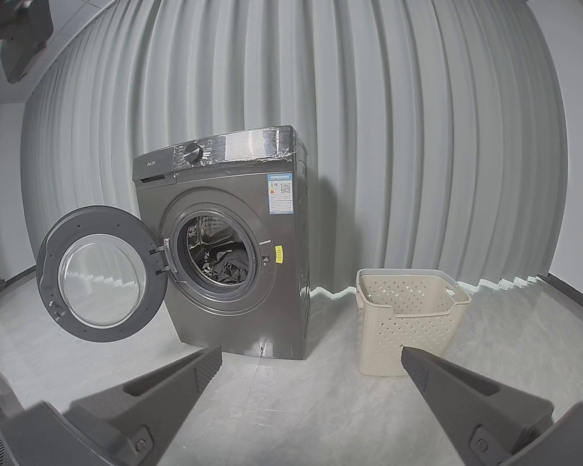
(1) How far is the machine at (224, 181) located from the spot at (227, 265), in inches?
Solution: They're about 14.6 in apart.
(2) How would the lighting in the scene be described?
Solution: Bright and fairly even
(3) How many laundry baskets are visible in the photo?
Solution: One laundry basket
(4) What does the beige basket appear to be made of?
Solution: The basket appears to be made of plastic.
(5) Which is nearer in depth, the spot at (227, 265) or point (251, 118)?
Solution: It looks like the spot at (227, 265) is nearer.
